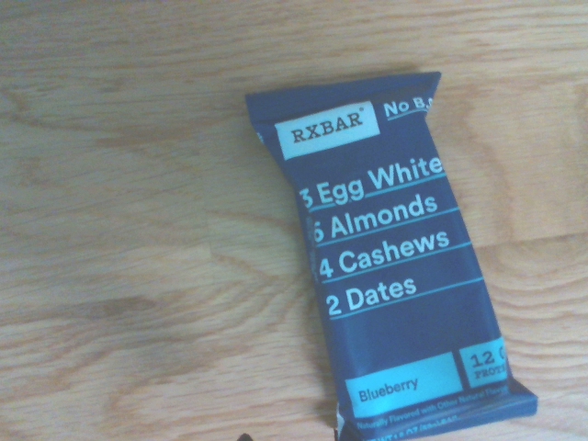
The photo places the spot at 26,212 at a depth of 0.195 m.
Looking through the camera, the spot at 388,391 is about 0.171 m away.
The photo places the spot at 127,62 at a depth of 0.200 m.
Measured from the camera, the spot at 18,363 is 0.190 m away.
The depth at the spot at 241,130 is 0.198 m.
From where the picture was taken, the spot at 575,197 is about 0.196 m away.
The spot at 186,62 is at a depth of 0.200 m.
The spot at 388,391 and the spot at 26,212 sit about 0.135 m from each other.
